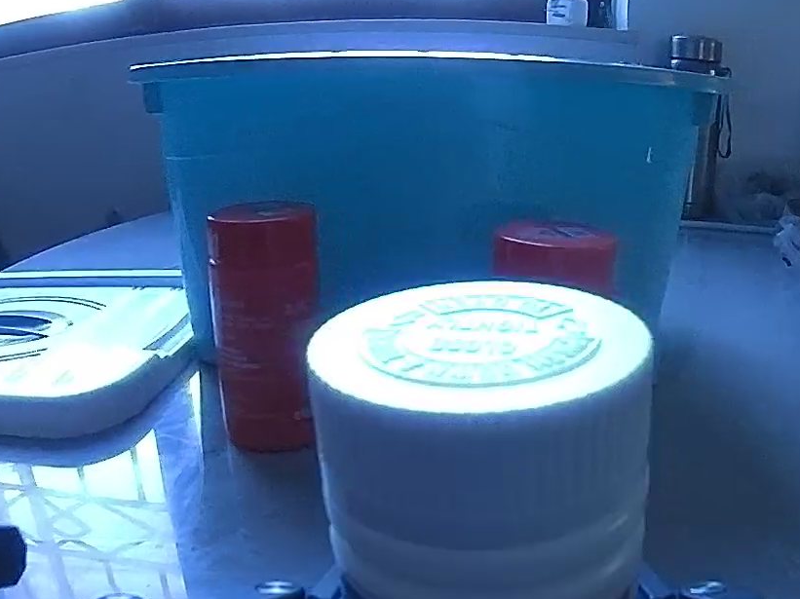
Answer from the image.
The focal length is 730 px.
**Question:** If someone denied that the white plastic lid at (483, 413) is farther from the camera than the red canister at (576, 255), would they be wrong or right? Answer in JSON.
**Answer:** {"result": "right"}

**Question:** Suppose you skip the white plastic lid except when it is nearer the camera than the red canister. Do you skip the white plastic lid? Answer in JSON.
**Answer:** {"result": "no"}

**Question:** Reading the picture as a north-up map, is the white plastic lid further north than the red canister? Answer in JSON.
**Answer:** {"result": "no"}

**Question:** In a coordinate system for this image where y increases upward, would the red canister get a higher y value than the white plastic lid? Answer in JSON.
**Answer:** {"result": "yes"}

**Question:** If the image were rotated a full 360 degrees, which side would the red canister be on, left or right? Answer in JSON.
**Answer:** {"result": "right"}

